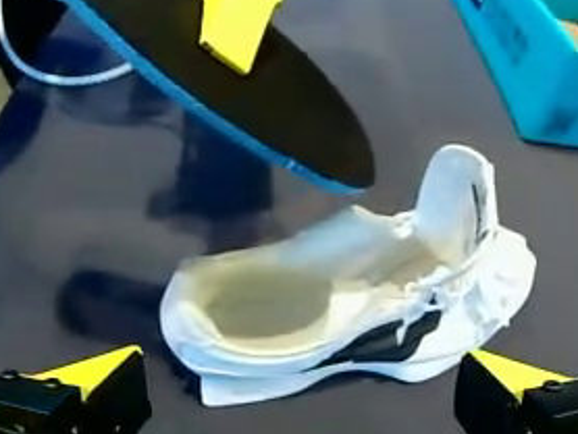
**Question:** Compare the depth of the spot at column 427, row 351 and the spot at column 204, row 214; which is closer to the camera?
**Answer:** the spot at column 427, row 351

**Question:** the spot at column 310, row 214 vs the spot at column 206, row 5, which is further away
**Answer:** the spot at column 310, row 214

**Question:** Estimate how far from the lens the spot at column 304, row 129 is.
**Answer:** 0.161 meters

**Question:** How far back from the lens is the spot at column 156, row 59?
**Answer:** 0.116 meters

